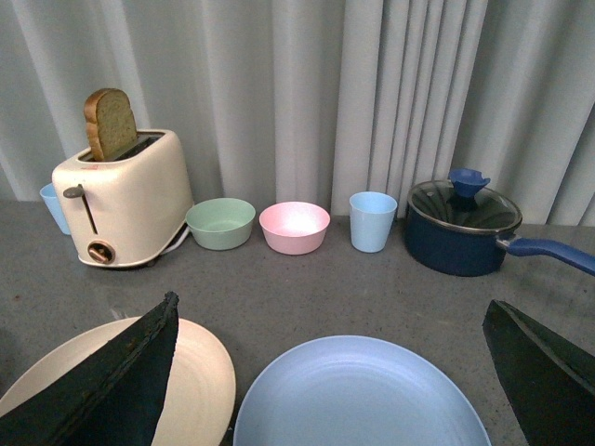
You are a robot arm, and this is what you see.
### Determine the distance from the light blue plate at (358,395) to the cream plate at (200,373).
6.7in

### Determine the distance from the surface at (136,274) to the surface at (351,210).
13.9in

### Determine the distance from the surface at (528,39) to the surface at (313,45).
12.6in

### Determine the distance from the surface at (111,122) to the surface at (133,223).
6.8in

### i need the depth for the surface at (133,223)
20.8in

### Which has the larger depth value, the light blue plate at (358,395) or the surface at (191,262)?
the surface at (191,262)

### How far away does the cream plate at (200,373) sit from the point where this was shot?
15.6in

